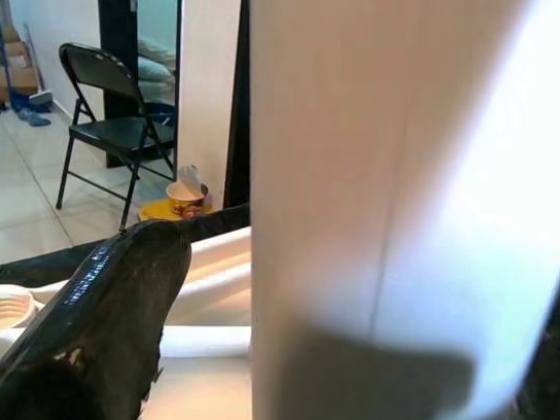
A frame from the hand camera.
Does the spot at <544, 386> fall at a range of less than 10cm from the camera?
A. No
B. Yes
B. Yes

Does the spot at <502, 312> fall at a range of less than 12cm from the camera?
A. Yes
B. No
A. Yes

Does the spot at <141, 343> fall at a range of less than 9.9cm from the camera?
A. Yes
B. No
A. Yes

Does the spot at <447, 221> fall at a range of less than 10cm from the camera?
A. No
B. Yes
B. Yes

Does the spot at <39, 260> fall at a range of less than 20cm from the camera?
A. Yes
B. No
B. No

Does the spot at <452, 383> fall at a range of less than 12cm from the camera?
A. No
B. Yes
B. Yes

